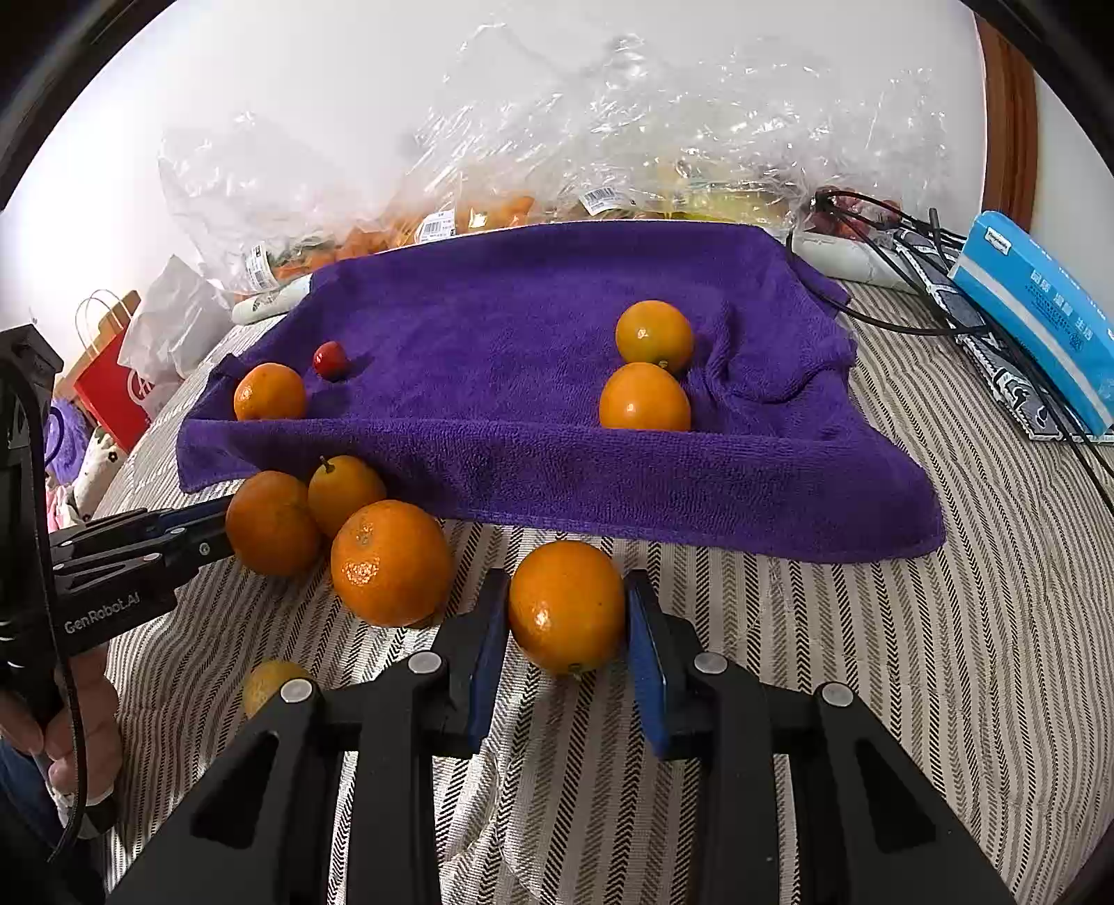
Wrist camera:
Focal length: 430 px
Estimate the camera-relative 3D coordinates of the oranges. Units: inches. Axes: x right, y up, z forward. (0.0, -1.2, 3.9)
